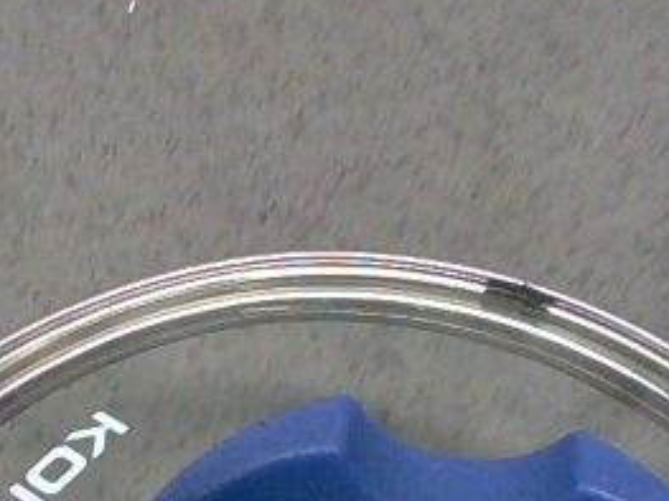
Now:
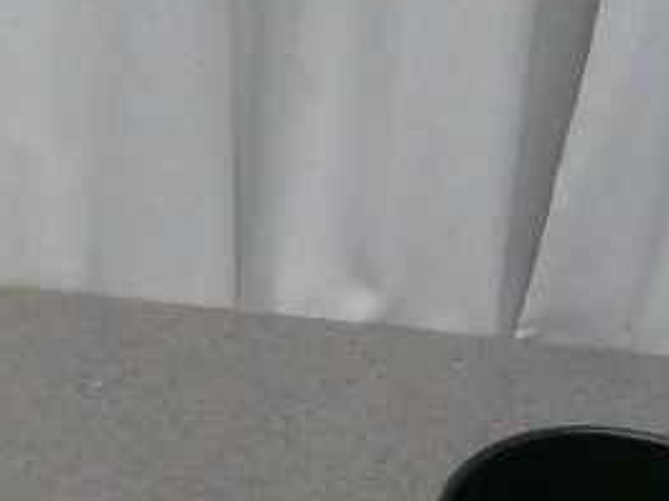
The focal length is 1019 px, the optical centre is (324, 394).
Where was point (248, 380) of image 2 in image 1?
[412, 26]
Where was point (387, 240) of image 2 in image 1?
out of view
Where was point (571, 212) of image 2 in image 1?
out of view
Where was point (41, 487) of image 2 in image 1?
[11, 209]
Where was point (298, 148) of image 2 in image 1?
out of view
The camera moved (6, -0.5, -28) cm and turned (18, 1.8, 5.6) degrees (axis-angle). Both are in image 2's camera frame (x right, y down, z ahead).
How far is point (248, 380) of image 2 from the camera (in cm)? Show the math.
In image 1: (412, 26)
Lens distortion: small
Without the rotation = (412, 26) rotated by (-18, -1.8, -5.6) degrees = (356, 356)
Shift in x = 356 - 248 = 108 px
Pixels from centre = 356 - 324 = 32 px
Depth = (focal length * move right - pixels from centre * move ahead) / shift = (1019 * 6 - 32 * (-28)) / 108 = (6114 - (-896)) / 108 = 7010 / 108 = 64.9 cm
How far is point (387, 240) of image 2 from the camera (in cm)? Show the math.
In image 1: out of view, so can't triangulate
Depth by eye: about 68.0 cm
